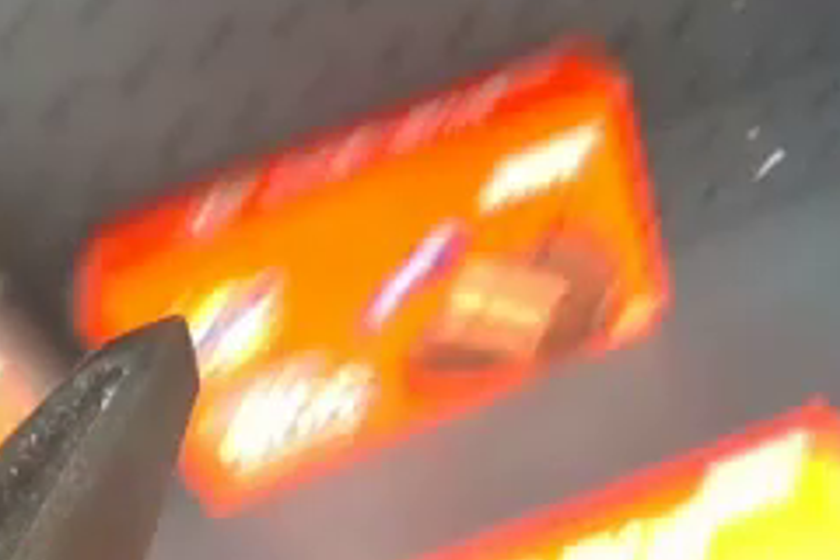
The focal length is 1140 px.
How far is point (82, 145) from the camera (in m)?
0.350
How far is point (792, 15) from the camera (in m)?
0.400
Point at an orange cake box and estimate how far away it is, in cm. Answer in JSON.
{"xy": [414, 260], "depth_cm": 36.7}
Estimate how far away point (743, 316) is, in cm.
41.6
